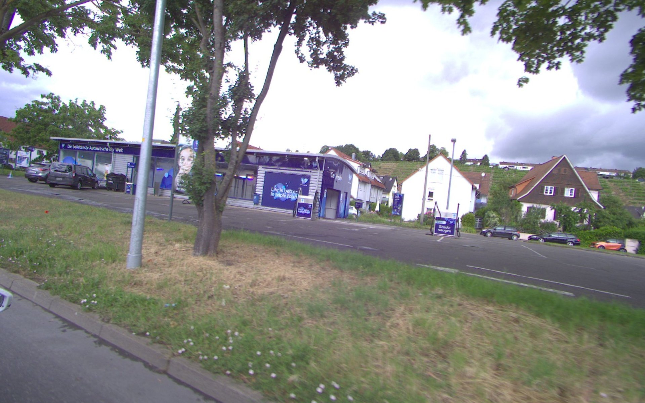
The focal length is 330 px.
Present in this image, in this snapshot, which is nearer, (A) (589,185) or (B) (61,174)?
(B) (61,174)

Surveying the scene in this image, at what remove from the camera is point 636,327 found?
379 cm

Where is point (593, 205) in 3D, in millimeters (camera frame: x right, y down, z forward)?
(32115, -557, 39518)

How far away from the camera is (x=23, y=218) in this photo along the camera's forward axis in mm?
7763

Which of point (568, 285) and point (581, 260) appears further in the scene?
point (581, 260)

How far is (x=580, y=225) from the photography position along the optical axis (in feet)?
125

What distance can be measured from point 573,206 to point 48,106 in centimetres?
6248

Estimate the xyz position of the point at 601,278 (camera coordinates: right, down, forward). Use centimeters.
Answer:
(732, 172, 873)

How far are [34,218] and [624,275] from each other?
1612cm

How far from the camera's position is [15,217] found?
771 centimetres

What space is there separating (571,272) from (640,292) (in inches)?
74.9

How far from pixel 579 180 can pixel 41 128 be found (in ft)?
215

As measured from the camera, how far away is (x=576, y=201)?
41.9 metres

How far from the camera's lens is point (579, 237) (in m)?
37.9

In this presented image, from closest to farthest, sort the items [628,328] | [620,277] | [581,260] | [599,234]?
[628,328] → [620,277] → [581,260] → [599,234]

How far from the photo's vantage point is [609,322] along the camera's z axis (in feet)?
13.2

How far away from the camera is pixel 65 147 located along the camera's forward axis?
31591 mm

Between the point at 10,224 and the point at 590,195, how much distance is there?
5285 centimetres

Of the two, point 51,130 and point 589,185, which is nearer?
point 51,130

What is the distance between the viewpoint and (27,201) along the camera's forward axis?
1007 cm

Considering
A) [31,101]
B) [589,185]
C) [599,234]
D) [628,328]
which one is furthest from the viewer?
[589,185]

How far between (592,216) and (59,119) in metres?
62.4

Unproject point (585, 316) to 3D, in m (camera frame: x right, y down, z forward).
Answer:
(3.25, 1.27, 4.13)
